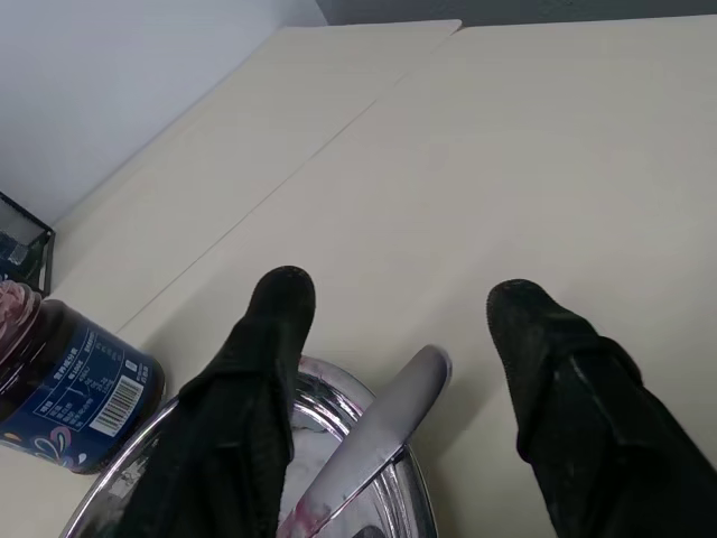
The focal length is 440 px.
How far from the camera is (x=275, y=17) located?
1.988 ft

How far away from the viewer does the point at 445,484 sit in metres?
0.113

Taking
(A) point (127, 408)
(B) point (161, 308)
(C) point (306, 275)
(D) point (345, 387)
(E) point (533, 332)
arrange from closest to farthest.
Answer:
(E) point (533, 332)
(C) point (306, 275)
(D) point (345, 387)
(A) point (127, 408)
(B) point (161, 308)

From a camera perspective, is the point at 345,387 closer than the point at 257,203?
Yes

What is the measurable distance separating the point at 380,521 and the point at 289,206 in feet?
0.633

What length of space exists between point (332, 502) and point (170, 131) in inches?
22.36

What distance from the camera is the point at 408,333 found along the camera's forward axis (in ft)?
0.498

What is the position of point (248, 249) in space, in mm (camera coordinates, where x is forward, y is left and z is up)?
(262, 62, 11)

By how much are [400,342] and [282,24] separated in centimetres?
60.2

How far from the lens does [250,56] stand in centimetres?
60.9

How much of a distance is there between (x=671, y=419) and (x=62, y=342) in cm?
20.2

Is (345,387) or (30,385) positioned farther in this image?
(30,385)

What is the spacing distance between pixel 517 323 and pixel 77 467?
0.638 ft

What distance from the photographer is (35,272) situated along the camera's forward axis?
1.538 ft

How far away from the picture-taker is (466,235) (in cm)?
17.1

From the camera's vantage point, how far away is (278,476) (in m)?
0.078

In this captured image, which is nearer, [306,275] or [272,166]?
[306,275]

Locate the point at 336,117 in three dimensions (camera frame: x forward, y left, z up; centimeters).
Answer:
(32.0, 1.1, 11.0)

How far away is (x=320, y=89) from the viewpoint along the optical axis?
1.225ft

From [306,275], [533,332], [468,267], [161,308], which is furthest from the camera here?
[161,308]

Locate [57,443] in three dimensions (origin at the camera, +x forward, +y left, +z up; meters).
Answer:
(0.176, 0.119, -0.071)

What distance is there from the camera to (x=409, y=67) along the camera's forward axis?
0.310m

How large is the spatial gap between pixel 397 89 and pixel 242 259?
15.4cm
